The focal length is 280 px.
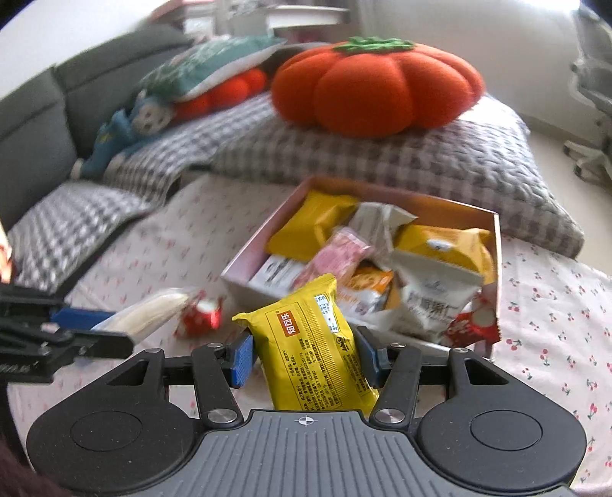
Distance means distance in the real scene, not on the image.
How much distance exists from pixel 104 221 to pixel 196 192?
0.584 feet

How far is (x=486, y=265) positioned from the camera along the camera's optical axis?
243mm

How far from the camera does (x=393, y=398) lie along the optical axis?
0.064 metres

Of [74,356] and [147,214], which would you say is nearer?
[74,356]

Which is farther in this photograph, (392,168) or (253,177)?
(253,177)

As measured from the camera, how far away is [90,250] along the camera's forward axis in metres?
0.369

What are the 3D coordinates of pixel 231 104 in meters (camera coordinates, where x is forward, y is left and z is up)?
(0.666, 0.203, 0.430)

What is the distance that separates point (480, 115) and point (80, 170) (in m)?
1.030

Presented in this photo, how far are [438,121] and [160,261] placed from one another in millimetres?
448

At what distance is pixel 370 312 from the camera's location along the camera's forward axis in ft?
0.825

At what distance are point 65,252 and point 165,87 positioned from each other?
0.453m

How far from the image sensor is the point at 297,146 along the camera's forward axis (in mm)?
425

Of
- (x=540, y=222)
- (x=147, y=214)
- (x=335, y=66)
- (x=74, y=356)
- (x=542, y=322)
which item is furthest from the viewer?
(x=147, y=214)

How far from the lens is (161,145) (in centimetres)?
52.3

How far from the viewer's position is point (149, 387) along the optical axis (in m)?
0.064

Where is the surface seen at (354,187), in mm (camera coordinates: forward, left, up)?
(357, -62, 98)

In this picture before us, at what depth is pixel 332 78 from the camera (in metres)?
0.332

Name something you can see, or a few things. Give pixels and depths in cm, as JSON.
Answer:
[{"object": "yellow packet", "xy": [310, 344], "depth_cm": 11.8}, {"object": "box", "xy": [267, 237], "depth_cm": 32.4}]
